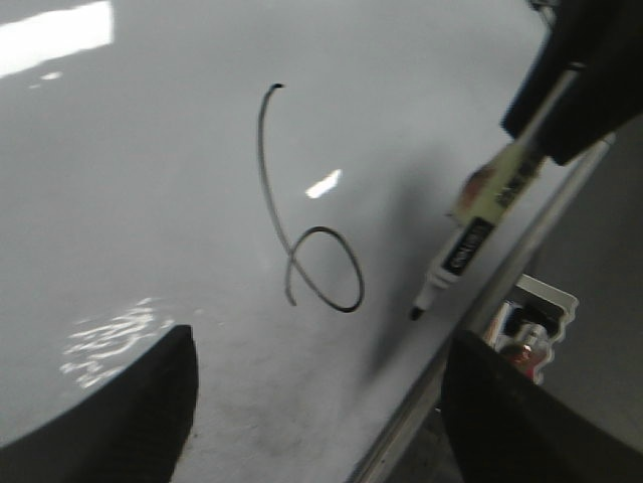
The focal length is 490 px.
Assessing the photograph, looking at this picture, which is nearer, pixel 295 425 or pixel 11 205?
pixel 11 205

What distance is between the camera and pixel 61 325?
0.649ft

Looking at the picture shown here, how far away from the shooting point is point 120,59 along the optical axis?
9.47 inches

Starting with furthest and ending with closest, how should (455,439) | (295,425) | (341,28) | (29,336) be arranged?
(341,28) > (295,425) > (29,336) > (455,439)

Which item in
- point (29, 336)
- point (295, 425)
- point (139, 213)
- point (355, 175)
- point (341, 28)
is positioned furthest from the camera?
point (341, 28)

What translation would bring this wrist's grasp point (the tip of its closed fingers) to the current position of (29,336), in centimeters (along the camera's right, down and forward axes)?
(-11.1, 1.1, 7.4)

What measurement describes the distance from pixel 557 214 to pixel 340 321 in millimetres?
262

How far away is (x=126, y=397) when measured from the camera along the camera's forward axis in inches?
3.14

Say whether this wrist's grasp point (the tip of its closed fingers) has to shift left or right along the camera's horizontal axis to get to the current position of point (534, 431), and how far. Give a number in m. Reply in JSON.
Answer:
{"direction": "right", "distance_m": 0.032}

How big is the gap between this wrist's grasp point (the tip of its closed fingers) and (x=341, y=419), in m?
0.17

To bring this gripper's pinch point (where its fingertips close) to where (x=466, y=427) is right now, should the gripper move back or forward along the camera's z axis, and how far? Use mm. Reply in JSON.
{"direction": "back", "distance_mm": 18}

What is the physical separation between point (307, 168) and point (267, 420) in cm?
14.0

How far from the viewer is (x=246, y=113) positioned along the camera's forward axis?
0.911 feet

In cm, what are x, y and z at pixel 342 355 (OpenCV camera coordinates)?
(1.1, 7.5, 27.8)

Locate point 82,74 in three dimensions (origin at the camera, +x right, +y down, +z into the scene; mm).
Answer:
(-109, -67, 228)

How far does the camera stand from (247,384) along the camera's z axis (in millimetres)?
239

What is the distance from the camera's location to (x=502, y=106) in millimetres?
460

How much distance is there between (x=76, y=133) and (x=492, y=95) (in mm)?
361

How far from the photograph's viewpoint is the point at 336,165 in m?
0.31

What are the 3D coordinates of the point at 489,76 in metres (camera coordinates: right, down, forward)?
(0.154, -0.132, 0.457)

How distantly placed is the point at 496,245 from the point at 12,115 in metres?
0.34

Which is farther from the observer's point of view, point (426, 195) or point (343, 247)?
point (426, 195)

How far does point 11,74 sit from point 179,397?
18.1 centimetres

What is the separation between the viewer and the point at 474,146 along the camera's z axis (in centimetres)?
41.4

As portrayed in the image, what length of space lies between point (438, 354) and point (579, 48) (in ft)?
0.65

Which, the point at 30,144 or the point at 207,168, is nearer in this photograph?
the point at 30,144

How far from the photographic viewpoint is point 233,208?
0.846ft
